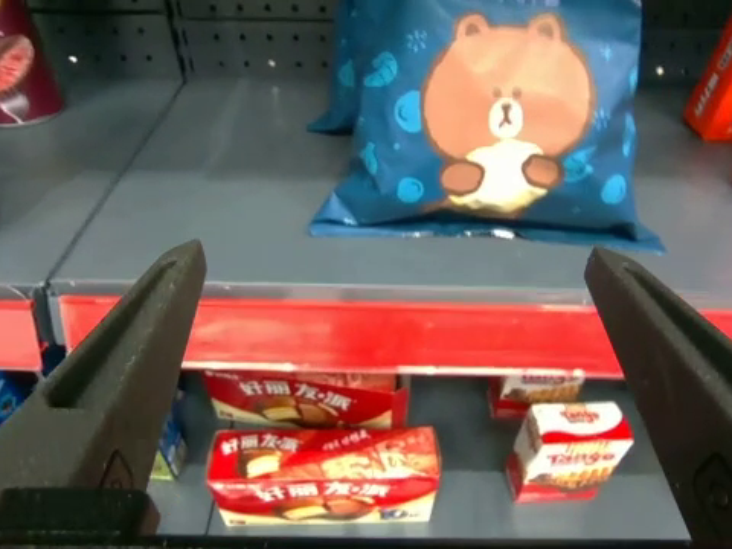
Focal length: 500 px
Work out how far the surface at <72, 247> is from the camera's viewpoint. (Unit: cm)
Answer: About 29.7 cm.
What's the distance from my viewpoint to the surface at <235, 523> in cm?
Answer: About 56.0 cm.
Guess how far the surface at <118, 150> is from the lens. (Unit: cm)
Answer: About 37.9 cm.
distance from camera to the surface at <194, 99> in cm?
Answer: About 44.2 cm.
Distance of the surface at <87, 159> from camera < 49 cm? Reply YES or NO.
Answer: YES.
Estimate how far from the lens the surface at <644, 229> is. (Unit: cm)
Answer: About 30.4 cm.
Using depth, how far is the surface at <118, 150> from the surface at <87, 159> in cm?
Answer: About 2.3 cm.
